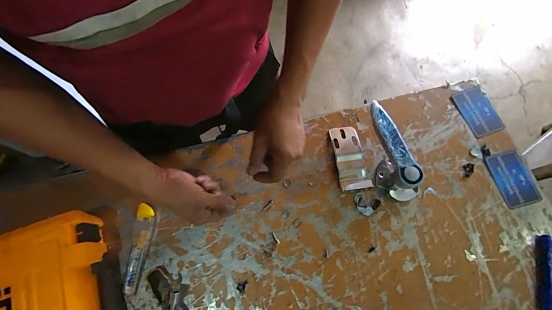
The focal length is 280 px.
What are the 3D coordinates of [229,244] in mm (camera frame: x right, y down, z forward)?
(-87, 167, 523)

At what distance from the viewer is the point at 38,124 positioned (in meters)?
0.346

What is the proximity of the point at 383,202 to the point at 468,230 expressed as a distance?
165 millimetres

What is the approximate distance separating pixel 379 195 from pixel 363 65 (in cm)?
124.6

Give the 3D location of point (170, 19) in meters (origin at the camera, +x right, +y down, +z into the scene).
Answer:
(-0.104, -0.135, 0.277)

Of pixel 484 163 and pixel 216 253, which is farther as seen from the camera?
pixel 484 163

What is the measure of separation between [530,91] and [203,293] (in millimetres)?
1967

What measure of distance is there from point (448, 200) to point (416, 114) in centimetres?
19.5

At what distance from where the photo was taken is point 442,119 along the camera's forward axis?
0.617 metres

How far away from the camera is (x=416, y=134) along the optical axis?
60.0 cm

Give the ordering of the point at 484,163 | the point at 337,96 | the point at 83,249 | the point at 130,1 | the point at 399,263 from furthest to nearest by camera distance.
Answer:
the point at 337,96
the point at 484,163
the point at 399,263
the point at 83,249
the point at 130,1

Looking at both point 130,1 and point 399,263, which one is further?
point 399,263

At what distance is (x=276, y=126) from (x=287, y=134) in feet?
0.067

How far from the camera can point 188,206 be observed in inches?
17.44

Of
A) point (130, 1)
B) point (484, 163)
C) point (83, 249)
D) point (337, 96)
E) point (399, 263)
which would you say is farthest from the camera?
point (337, 96)

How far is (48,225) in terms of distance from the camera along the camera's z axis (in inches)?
17.34

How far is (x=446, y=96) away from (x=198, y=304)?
0.673 m

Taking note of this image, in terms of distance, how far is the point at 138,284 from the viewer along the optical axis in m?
0.501

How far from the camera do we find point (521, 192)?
55.4cm

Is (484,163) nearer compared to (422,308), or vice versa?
(422,308)

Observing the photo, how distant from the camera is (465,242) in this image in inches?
20.72

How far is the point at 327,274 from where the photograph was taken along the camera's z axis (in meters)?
0.509

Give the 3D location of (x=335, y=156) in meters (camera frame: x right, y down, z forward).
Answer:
(0.121, 0.003, 0.572)
